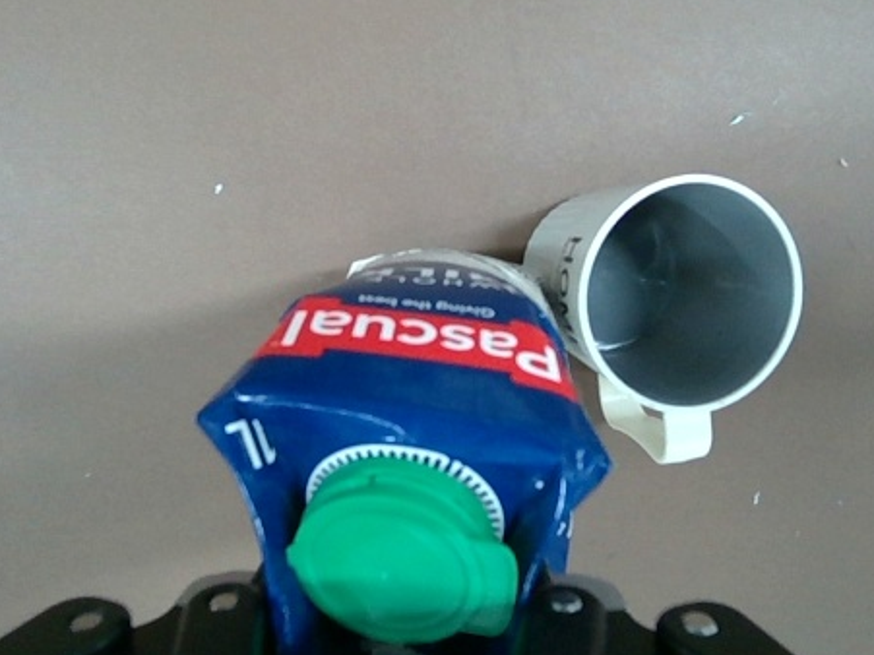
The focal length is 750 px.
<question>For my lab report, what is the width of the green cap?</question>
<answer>About 0.035 m, judging by the image.</answer>
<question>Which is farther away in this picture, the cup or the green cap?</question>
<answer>The cup is deeper.</answer>
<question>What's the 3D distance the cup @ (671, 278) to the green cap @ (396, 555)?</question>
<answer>~0.253 m</answer>
